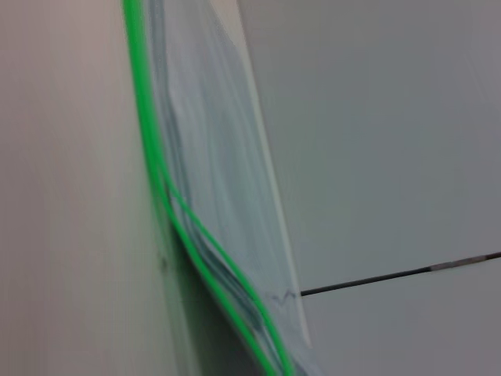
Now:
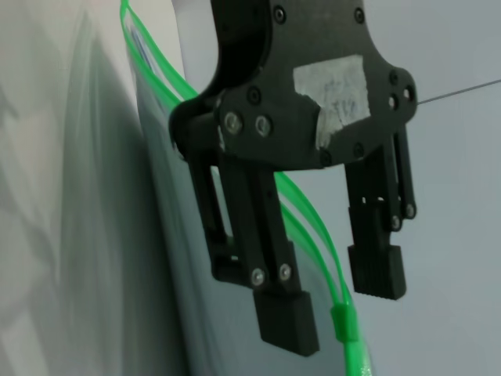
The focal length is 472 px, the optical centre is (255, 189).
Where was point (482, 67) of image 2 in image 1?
out of view
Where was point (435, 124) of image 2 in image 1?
out of view
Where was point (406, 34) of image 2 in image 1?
out of view
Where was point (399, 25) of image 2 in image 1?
out of view
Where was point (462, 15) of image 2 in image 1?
out of view
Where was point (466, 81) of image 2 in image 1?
out of view
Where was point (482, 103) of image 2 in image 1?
out of view
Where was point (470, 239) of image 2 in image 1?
out of view
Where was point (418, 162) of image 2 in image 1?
out of view
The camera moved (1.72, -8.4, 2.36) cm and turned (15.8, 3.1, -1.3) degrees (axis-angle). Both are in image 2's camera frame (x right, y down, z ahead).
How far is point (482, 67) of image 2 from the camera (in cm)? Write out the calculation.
Match in image 1: out of view, so can't triangulate
Estimated depth ≈ 51.4 cm
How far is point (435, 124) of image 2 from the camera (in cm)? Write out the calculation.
Match in image 1: out of view, so can't triangulate
Estimated depth ≈ 51.1 cm
